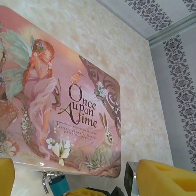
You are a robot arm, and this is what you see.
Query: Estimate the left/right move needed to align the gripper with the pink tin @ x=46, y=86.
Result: 3.7 centimetres left
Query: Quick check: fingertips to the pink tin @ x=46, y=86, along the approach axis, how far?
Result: About 14.0 centimetres
